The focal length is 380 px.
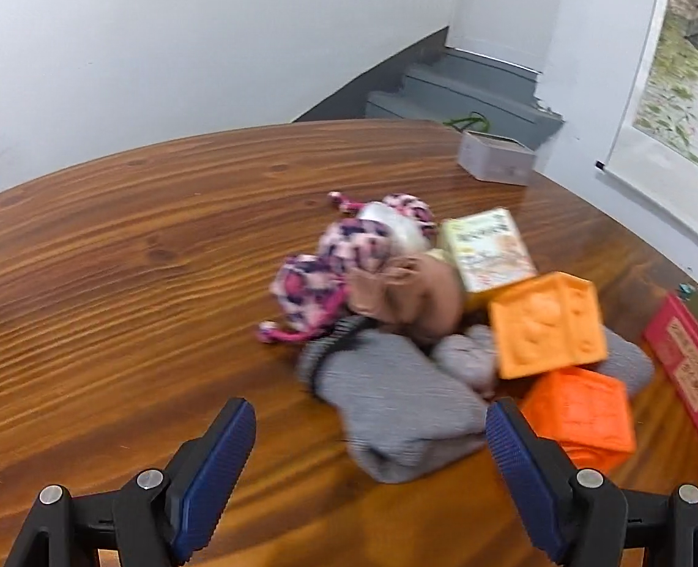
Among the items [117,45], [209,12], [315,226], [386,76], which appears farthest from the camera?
[386,76]

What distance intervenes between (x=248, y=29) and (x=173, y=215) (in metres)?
1.523

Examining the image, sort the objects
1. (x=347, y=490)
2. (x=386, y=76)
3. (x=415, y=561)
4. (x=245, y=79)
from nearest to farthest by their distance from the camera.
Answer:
(x=415, y=561) → (x=347, y=490) → (x=245, y=79) → (x=386, y=76)

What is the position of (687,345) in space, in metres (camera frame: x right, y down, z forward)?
(0.300, 0.051, 0.231)

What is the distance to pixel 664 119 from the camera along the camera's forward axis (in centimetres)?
90.1

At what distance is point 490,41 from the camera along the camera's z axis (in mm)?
1600

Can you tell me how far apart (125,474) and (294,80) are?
73.95 inches

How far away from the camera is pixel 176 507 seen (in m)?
0.062

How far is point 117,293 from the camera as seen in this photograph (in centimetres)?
26.6

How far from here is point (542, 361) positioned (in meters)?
0.189

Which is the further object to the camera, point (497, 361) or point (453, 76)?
point (453, 76)

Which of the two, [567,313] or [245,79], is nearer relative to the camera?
[567,313]

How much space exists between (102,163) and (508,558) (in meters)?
0.660

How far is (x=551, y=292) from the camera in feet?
0.630

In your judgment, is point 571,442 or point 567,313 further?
point 567,313

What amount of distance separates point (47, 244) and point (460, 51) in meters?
2.173

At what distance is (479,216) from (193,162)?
0.418 metres

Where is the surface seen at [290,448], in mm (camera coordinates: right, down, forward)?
(-33, 89, 190)

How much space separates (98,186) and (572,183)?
1616 mm

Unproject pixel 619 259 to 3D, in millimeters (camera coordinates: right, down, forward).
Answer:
(364, -38, 415)

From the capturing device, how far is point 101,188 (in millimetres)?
411

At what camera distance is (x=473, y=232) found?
0.734 feet

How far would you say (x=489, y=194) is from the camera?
50.3 cm
